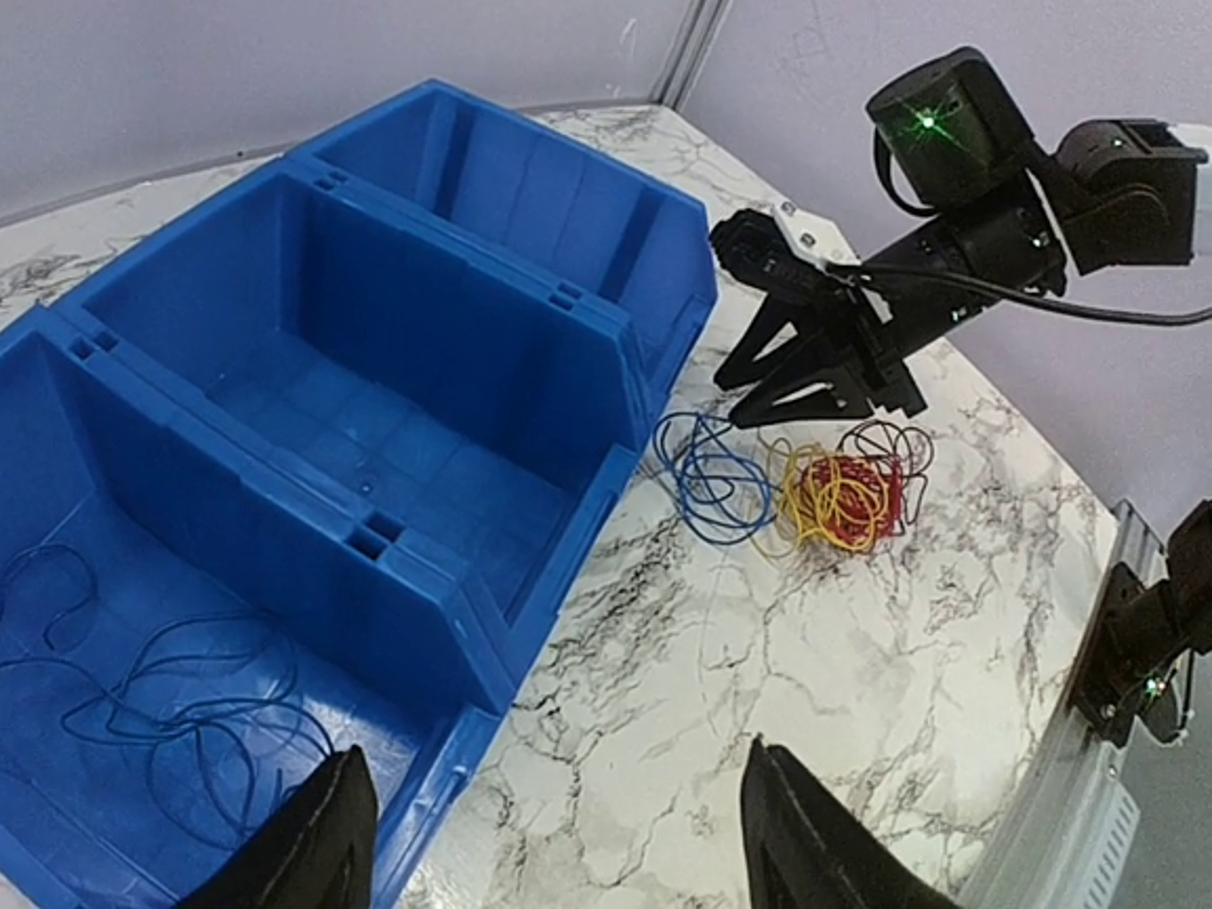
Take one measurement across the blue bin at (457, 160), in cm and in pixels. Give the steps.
Actual size ≈ 24.1 cm
Edges: (387, 101), (700, 330)
Apparent size = √((700 − 387)² + (330 − 101)²) = 388 px
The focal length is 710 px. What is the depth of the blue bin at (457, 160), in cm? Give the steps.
Depth = focal length × actual size / apparent size = 710 × 24.1 / 388 = 44.1 cm
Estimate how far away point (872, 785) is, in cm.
32.1
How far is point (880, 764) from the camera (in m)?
0.330
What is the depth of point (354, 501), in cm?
22.6
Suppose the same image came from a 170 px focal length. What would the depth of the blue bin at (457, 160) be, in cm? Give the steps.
Depth = focal length × actual size / apparent size = 170 × 24.1 / 388 = 10.6 cm
